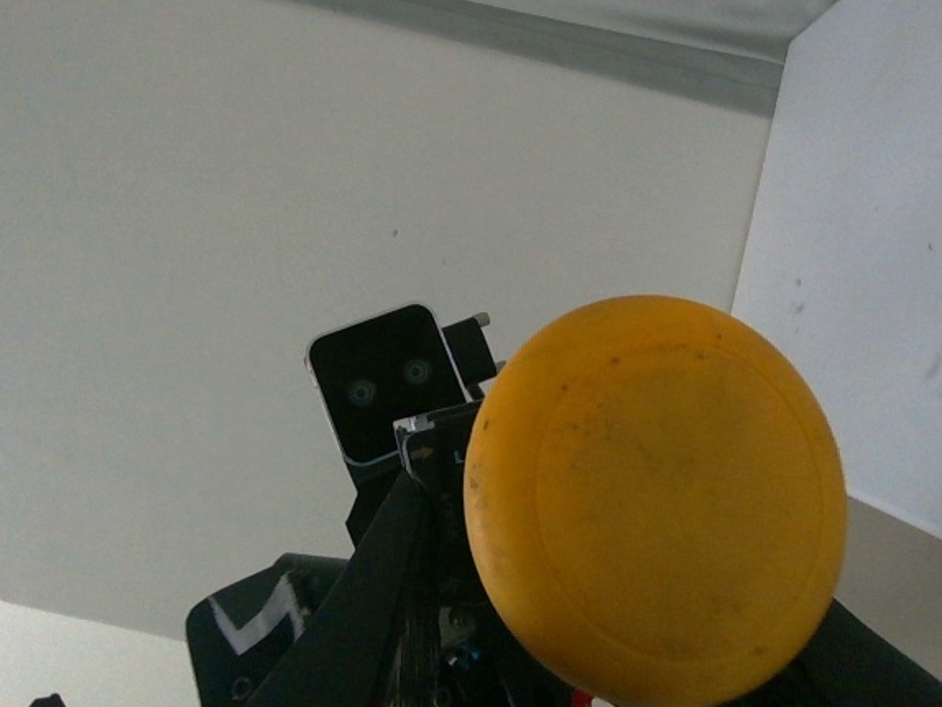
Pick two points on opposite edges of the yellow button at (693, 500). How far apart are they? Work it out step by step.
Real size ~ 3.8 cm
Edges: (466, 500), (844, 500)
Size in the image = 844 - 466 = 378 px
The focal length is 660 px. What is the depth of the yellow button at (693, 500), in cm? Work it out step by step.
Distance = focal length * real size / size in the image = 660 * 3.8 / 378 = 6.6 cm
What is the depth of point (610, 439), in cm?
6.5
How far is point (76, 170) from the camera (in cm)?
75.4
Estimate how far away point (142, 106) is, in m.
0.752
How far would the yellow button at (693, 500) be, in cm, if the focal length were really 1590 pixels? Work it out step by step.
Distance = focal length * real size / size in the image = 1590 * 3.8 / 378 = 16.0 cm
